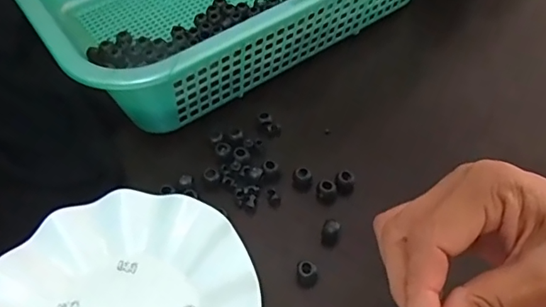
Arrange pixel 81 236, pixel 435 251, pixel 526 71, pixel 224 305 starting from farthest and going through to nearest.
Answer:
pixel 526 71
pixel 81 236
pixel 224 305
pixel 435 251

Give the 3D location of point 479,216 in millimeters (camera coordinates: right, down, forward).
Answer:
(89, 27, 212)

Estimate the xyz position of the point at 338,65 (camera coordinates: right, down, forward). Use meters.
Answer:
(0.065, -0.086, 0.482)

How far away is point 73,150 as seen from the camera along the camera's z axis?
38.8 centimetres

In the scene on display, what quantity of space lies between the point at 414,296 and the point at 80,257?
0.247 meters

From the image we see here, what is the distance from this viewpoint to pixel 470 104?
45.6 centimetres

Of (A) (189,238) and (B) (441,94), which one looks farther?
(B) (441,94)

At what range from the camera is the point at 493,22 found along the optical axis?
1.649 ft

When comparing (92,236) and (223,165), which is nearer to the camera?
(92,236)

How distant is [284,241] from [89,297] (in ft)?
0.473

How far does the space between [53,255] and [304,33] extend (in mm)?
269

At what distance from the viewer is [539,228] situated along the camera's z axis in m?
0.213

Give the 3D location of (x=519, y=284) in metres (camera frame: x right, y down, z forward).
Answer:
(0.104, 0.055, 0.206)

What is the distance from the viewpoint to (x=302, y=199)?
0.396m

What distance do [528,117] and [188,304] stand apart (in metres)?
0.327

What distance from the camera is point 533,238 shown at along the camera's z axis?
0.214 metres

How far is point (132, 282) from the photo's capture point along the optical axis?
0.347 m

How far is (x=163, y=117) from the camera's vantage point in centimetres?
40.5

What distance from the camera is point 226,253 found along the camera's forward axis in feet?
1.131

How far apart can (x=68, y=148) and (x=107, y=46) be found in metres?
0.133

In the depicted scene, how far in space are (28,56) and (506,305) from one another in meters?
0.370

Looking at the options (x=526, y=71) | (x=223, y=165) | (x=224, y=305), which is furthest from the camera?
(x=526, y=71)

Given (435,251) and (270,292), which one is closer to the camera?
(435,251)
